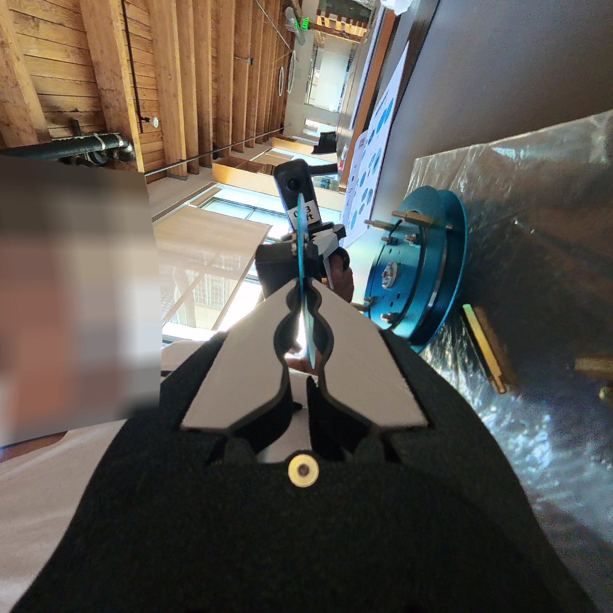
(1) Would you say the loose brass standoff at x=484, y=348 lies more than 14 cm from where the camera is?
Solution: no
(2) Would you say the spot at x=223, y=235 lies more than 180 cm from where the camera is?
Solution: yes
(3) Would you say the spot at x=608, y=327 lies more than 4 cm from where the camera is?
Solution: yes
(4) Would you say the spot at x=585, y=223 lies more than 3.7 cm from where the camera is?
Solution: yes
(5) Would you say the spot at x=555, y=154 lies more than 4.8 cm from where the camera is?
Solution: yes
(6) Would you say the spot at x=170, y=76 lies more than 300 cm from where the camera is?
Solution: yes
